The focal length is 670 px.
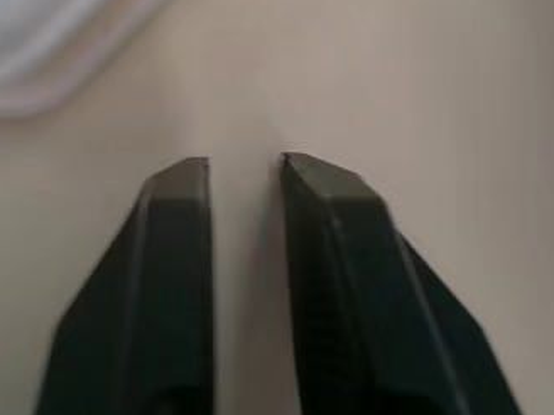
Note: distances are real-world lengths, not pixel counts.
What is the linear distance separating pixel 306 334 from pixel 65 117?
0.048m

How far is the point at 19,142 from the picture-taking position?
3.76 inches

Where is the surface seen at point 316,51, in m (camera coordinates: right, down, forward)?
(0.006, -0.025, 0.105)

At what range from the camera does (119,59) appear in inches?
3.92

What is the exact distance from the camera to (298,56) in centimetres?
10.4

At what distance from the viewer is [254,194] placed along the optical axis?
100 mm

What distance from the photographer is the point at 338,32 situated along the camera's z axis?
105 mm

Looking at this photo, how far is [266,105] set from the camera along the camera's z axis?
0.103 meters

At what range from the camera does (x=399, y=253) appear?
0.071 m

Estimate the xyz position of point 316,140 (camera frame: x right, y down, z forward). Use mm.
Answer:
(6, -10, 102)

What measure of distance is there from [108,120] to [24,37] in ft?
0.057

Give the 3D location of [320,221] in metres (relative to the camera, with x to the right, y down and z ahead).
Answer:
(0.005, 0.001, 0.075)

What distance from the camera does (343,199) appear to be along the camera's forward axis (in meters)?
0.076

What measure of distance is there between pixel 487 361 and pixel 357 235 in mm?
17

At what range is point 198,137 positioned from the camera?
0.335 ft
